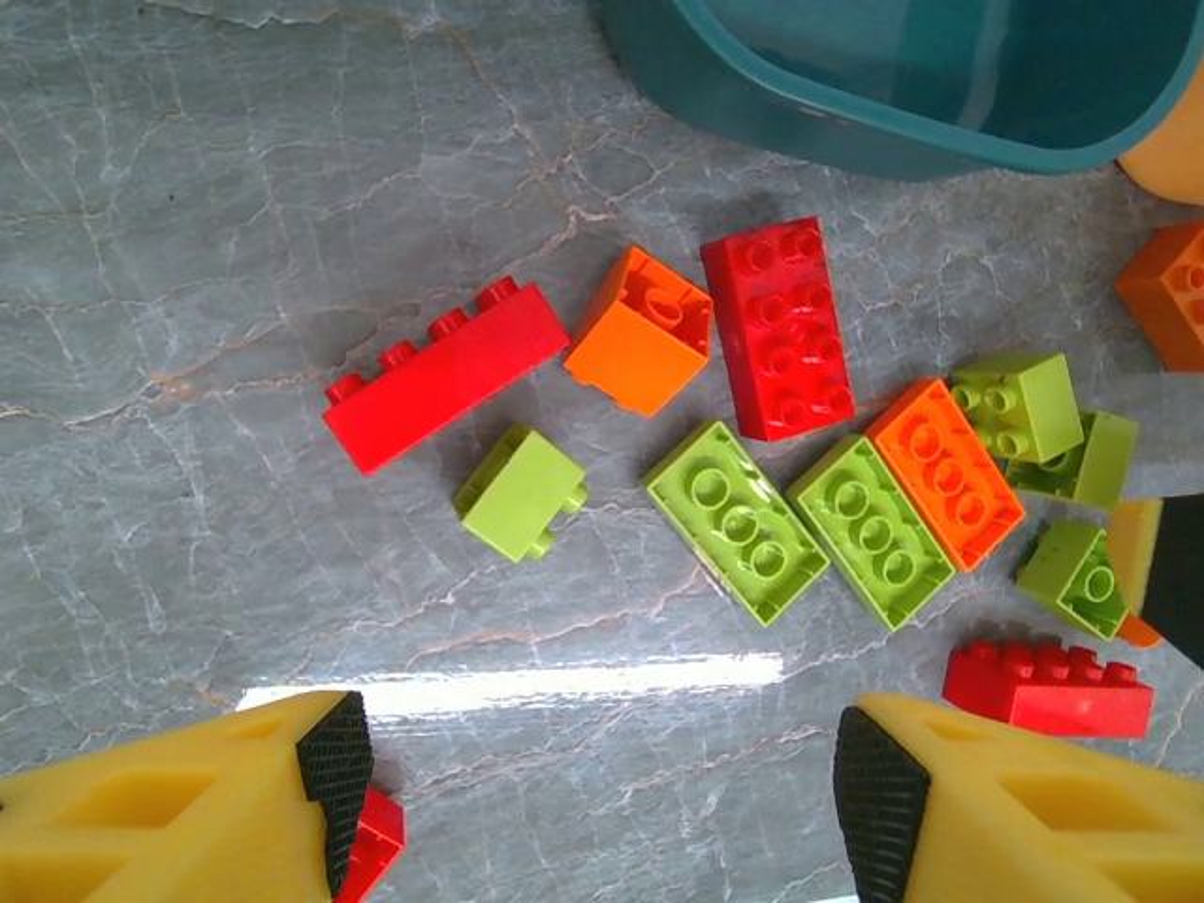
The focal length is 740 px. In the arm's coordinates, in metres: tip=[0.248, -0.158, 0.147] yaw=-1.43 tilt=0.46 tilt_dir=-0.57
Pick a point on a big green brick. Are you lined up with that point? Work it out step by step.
Big green brick: pixel (851, 497)
Where the gripper would land: (481, 546)
Error right in the picture ≈ 0.128 m
Error up in the picture ≈ 0.002 m
Picture right, in the arm's axes = (cos(yaw), sin(yaw)) = (cos(-1.43), sin(-1.43)) = (0.140, -0.990)
Picture up, in the arm's axes = (-sin(yaw), cos(yaw)) = (0.990, 0.140)
Move = error right × picture right + error up × picture up = 0.128 × (0.140, -0.990) + 0.002 × (0.990, 0.140) = (0.020, -0.126) m
Target = tip + move = (0.248, -0.158) + (0.020, -0.126) = (0.268, -0.284) m
Distance to move = √(0.020² + (-0.126)²) = 0.128 m
Lined up (within 0.02 m)? 0.128 ≥ 0.02, so no
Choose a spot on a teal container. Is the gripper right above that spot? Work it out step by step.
Teal container: pixel (892, 89)
Where the gripper would land: (481, 546)
Error right in the picture ≈ 0.143 m
Error up in the picture ≈ 0.137 m
Picture right, in the arm's axes = (cos(yaw), sin(yaw)) = (cos(-1.43), sin(-1.43)) = (0.140, -0.990)
Picture up, in the arm's axes = (-sin(yaw), cos(yaw)) = (0.990, 0.140)
Move = error right × picture right + error up × picture up = 0.143 × (0.140, -0.990) + 0.137 × (0.990, 0.140) = (0.156, -0.122) m
Target = tip + move = (0.248, -0.158) + (0.156, -0.122) = (0.404, -0.280) m
Distance to move = √(0.156² + (-0.122)²) = 0.198 m
Lined up (within 0.02 m)? 0.198 ≥ 0.02, so no
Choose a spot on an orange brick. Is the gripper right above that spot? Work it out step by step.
Orange brick: pixel (930, 446)
Where the gripper would land: (481, 546)
Error right in the picture ≈ 0.156 m
Error up in the picture ≈ 0.018 m
Picture right, in the arm's axes = (cos(yaw), sin(yaw)) = (cos(-1.43), sin(-1.43)) = (0.140, -0.990)
Picture up, in the arm's axes = (-sin(yaw), cos(yaw)) = (0.990, 0.140)
Move = error right × picture right + error up × picture up = 0.156 × (0.140, -0.990) + 0.018 × (0.990, 0.140) = (0.040, -0.152) m
Target = tip + move = (0.248, -0.158) + (0.040, -0.152) = (0.288, -0.310) m
Distance to move = √(0.040² + (-0.152)²) = 0.157 m
Lined up (within 0.02 m)? 0.157 ≥ 0.02, so no
